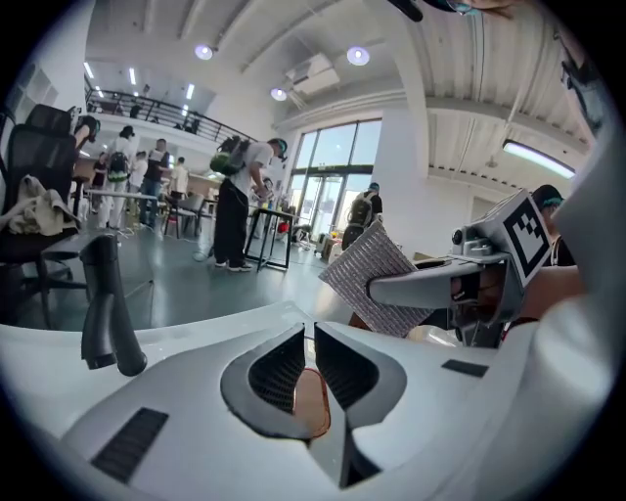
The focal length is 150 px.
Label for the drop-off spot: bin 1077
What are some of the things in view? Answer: Gripper jaws, people, an office chair, a stool, ceiling lights, windows
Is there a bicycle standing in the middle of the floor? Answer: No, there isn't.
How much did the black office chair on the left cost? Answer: I can't tell the chair's price from the photo.
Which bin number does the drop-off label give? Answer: 1077
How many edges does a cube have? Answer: A cube has 12 edges.
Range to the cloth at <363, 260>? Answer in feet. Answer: 0.5 feet
